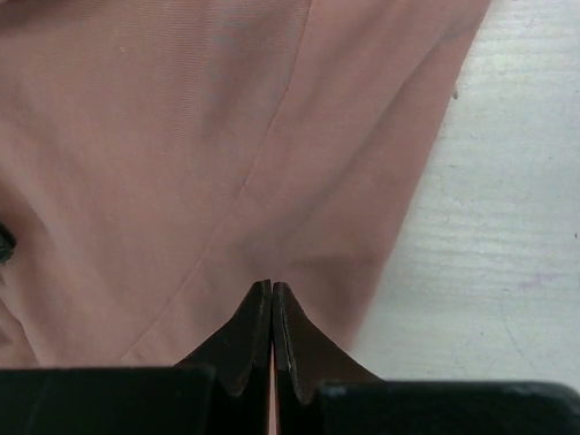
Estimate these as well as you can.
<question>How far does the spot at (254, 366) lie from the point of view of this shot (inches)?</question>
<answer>approx. 3.1in</answer>
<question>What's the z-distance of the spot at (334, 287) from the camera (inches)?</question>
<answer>approx. 6.5in</answer>
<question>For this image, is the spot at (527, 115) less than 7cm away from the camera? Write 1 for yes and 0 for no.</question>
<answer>0</answer>
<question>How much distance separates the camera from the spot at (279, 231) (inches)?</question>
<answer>approx. 6.2in</answer>
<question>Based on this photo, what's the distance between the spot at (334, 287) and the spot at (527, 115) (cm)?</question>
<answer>approx. 8.5cm</answer>
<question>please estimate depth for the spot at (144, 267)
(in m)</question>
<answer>approx. 0.167m</answer>
